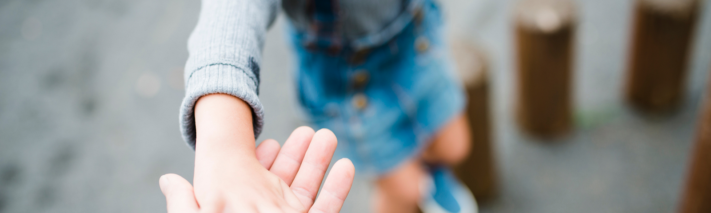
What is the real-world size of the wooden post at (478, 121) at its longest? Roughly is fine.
30 centimeters

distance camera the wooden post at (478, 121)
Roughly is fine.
124 centimeters

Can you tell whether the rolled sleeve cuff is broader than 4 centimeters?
Yes

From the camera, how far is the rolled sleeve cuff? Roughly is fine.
59 centimeters

